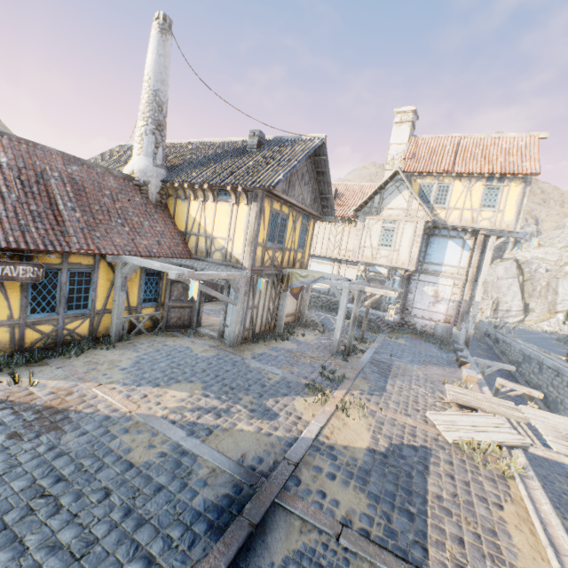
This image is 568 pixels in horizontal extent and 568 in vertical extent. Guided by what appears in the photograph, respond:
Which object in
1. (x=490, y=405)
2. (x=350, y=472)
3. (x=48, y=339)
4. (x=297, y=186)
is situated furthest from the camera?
(x=297, y=186)

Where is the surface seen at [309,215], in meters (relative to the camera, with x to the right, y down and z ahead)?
(1.28, -3.47, 14.34)

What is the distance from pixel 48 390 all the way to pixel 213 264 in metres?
5.92

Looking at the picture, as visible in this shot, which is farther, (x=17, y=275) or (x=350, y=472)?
(x=17, y=275)

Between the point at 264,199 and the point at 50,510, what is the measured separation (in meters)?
9.38

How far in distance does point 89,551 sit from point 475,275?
22.2 meters

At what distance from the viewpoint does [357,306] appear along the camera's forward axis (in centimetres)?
1156

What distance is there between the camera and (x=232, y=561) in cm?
350

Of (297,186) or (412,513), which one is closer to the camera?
(412,513)

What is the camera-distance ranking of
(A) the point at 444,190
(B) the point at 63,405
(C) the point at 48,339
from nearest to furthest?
1. (B) the point at 63,405
2. (C) the point at 48,339
3. (A) the point at 444,190

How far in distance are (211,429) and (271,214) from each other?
7812 mm

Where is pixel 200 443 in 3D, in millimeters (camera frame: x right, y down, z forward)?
(-1607, 3052, 5441)

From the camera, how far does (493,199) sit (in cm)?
1602

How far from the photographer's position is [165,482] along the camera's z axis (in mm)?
4480

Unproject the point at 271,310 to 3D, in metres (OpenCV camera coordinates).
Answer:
(-0.58, 1.18, 12.84)

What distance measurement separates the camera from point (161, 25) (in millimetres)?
11008

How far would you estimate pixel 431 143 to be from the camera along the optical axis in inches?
734

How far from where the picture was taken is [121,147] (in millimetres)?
17188

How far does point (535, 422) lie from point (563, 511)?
4803 mm

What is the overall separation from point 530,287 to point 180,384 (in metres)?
54.2

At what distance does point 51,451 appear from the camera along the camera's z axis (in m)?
4.71

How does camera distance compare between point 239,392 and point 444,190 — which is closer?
point 239,392

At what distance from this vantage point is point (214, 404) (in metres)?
6.82
